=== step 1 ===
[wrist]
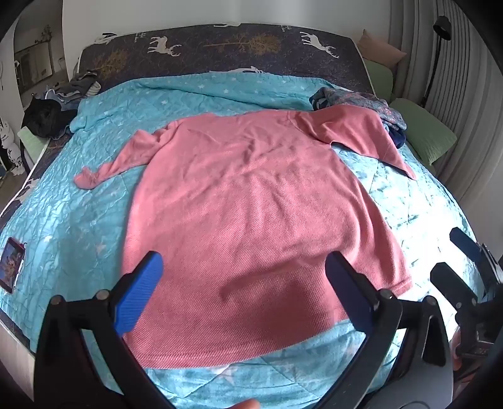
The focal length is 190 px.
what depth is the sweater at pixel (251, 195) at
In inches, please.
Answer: 10.5
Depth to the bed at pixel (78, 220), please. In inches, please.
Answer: 11.4
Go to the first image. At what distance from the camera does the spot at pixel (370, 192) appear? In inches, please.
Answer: 10.9
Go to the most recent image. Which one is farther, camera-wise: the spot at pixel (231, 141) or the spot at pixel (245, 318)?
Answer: spot at pixel (231, 141)
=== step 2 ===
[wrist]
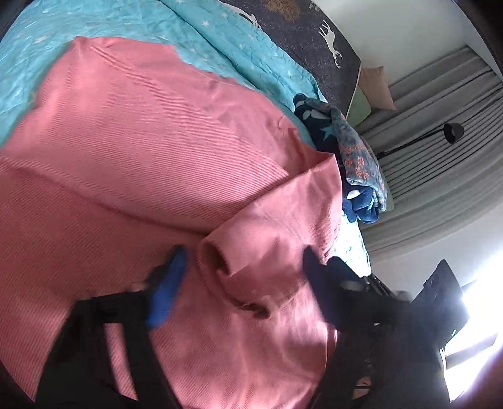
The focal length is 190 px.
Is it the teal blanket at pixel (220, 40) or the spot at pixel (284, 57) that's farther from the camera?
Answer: spot at pixel (284, 57)
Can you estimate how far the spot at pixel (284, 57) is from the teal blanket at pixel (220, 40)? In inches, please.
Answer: 11.1
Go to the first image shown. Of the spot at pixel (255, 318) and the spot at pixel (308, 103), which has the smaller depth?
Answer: spot at pixel (255, 318)
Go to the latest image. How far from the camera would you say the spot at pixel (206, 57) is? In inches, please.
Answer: 13.8
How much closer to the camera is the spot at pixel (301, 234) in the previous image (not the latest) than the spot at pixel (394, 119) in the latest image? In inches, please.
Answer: 29.3
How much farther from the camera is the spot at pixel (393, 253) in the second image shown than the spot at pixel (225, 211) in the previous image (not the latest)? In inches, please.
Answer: 24.5
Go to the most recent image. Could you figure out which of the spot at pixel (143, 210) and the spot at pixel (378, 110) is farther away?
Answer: spot at pixel (378, 110)
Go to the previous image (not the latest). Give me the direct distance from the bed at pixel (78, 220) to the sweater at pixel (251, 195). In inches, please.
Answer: 14.0
